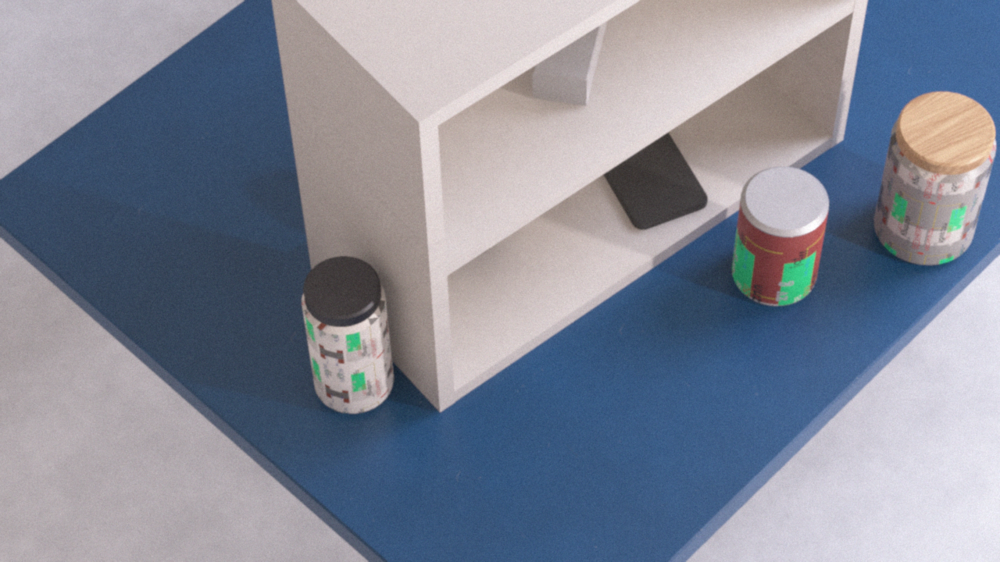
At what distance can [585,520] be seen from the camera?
1.816m

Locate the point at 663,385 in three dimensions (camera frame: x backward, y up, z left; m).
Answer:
(-1.890, -0.089, -0.139)

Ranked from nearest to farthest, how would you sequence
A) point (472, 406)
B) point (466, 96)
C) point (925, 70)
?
point (466, 96)
point (472, 406)
point (925, 70)

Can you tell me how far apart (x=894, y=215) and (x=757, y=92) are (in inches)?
8.10

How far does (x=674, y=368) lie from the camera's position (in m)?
1.900

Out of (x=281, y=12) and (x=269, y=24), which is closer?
(x=281, y=12)

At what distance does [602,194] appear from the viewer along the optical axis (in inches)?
78.28

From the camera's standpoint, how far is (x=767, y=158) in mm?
2009

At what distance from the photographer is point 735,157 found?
2010mm

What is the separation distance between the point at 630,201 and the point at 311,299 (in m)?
0.344

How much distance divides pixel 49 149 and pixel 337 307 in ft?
1.398

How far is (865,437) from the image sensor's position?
2.591 m

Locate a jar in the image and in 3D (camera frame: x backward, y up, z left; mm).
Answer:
(934, 178), at (-1855, 86, -363)

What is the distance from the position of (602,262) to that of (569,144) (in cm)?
18.8

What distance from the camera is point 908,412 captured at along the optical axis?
261.0 centimetres

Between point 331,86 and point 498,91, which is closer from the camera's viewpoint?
point 331,86

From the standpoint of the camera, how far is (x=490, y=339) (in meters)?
1.901

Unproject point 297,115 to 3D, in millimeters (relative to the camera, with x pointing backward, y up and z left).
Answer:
(-1766, 132, 161)
